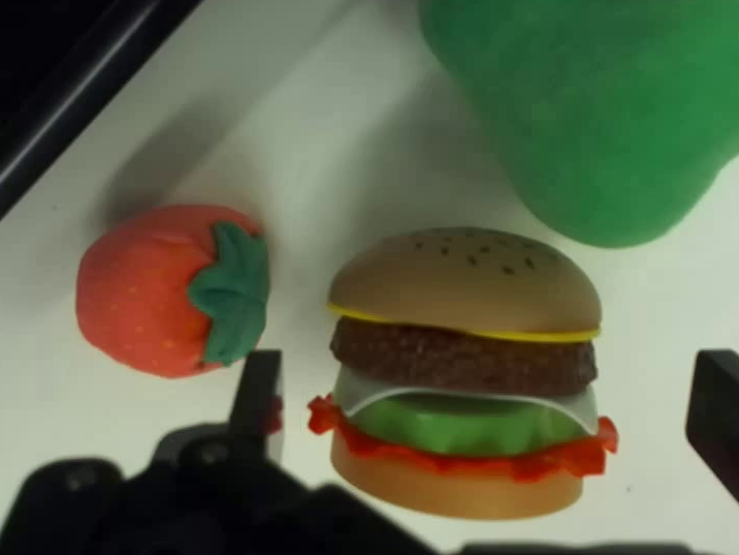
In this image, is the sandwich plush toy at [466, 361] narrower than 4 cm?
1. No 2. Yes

1

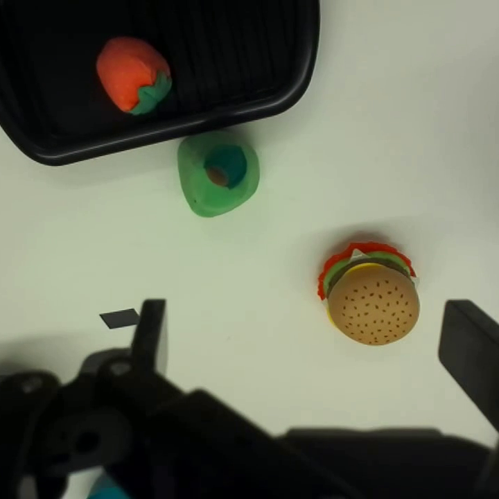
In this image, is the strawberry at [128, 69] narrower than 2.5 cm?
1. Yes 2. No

2

